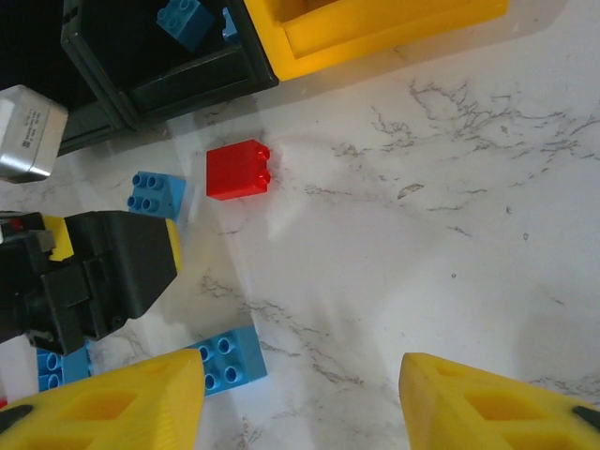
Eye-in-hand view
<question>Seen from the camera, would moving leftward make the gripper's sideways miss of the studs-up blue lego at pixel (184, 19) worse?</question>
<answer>no</answer>
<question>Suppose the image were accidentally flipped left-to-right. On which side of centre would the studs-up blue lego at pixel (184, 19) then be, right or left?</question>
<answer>right</answer>
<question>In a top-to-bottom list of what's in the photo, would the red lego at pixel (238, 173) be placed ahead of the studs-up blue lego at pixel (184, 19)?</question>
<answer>no</answer>
